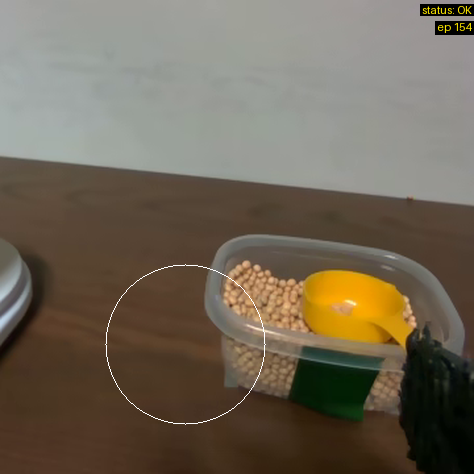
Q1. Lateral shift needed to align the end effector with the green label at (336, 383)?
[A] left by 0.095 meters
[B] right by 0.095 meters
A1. [B]

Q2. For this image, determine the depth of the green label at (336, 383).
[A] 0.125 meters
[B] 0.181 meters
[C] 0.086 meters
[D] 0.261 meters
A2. [D]

